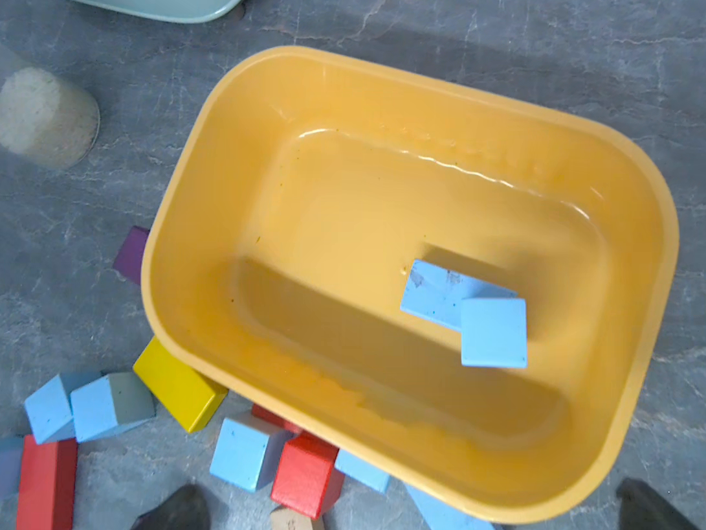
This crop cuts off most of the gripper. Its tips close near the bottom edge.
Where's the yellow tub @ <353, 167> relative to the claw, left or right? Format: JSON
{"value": "left"}
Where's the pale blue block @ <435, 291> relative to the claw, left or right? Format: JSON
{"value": "right"}
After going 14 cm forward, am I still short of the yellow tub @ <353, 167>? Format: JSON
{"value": true}
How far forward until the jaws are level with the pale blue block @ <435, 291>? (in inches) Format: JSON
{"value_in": 5.7}
